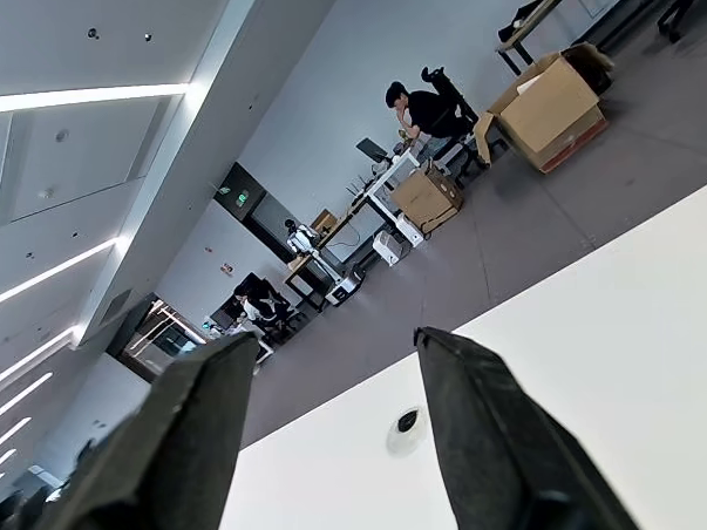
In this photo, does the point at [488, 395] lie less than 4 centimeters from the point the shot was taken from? no
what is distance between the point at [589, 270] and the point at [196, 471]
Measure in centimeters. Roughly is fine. 42 centimeters
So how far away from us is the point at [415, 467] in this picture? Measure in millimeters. 334 millimeters
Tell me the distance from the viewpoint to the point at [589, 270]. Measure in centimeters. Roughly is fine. 38 centimeters
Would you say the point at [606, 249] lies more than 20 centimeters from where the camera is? yes
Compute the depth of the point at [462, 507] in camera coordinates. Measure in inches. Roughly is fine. 3 inches
